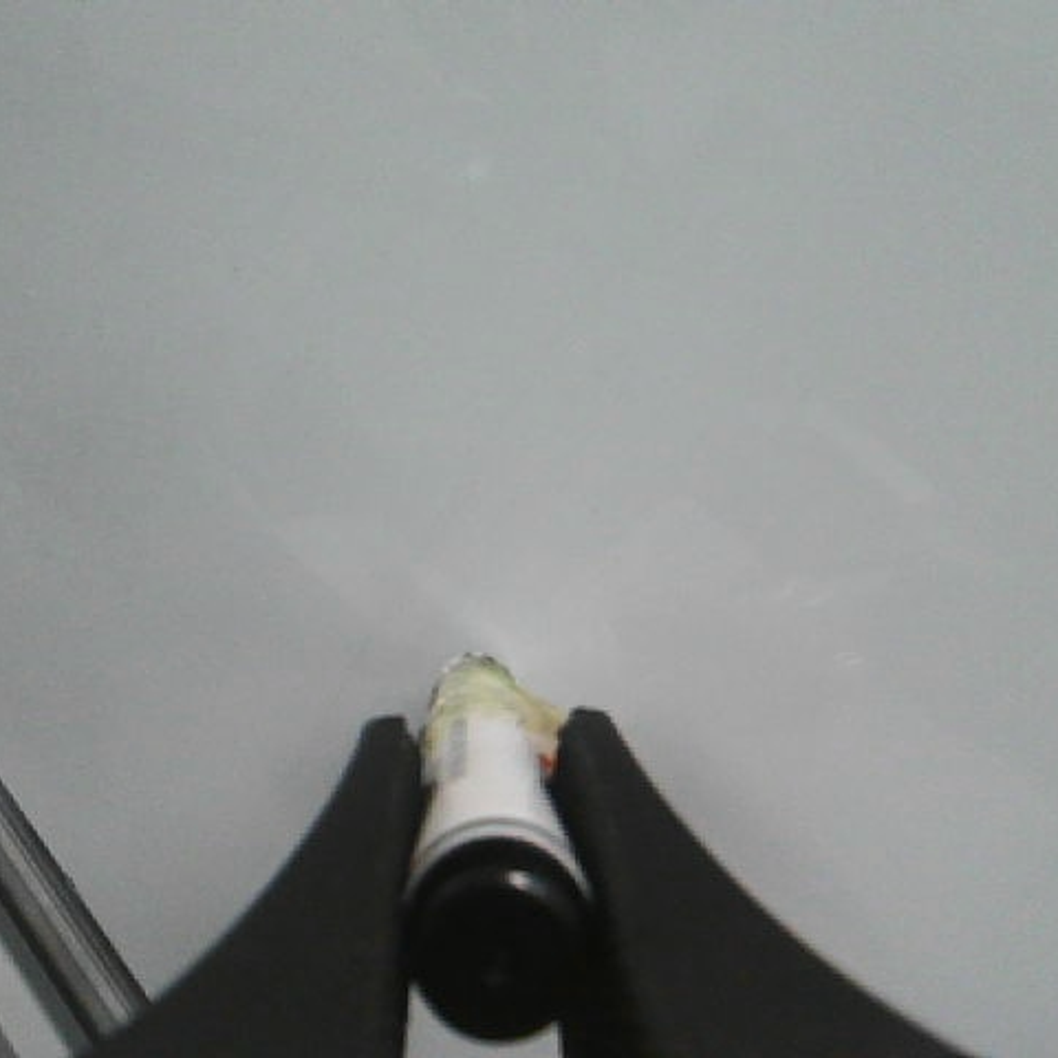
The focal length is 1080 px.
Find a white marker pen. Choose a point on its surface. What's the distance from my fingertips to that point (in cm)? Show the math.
Where the fingertips would meet: at (495, 799), depth ≈ 11.7 cm
White marker pen: at (497, 891), depth ≈ 8.0 cm
Forward = object depth - fingertip depth = 8.0 - 11.7 = -3.7 cm
Right of the fingertips ≈ 0.0 cm
Down from the fingertips ≈ -0.3 cm
Distance = √(forward² + right² + down²) = √((-3.7)² + 0.0² + (-0.3)²) = 3.7 cm
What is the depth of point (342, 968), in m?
0.070
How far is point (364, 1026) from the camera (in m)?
0.063
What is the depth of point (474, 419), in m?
0.215
